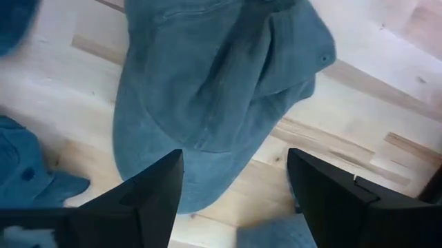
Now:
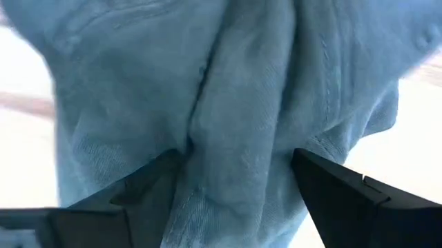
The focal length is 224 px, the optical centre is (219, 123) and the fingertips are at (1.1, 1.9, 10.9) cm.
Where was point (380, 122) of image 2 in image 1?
[306, 92]
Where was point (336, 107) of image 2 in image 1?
[281, 83]
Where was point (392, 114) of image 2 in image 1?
[312, 88]
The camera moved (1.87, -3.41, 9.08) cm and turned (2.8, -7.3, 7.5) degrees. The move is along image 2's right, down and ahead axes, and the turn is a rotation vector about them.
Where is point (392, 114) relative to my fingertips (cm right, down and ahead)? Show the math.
Same point in image 1: (312, 88)
Lens distortion: small
Corrected for the turn = (312, 88) rotated by (-2.8, 7.3, -7.5) degrees = (341, 83)
Shift in x = 341 − 392 = -51 px
Pixels from centre = 341 − 219 = 122 px
Depth = (focal length × move right − pixels from centre × move ahead) / shift = (224 × 1.87 − 122 × 9.08) / (-51) = (418.88 − 1107.76) / (-51) = -688.88 / (-51) = 13.5 cm
Right of the camera = (x − centre x) × depth / focal length = (392 − 219) × 13.5 / 224 = 10.4 cm
Down from the camera = (y − centre y) × depth / focal length = (114 − 123) × 13.5 / 224 = -0.5 cm
Offset = (right, down, depth) − fingertips = (10.4, -0.5, 13.5) − (1.1, 1.9, 10.9) = (9.3, -2.4, 2.6) cm
Between the fingers? no
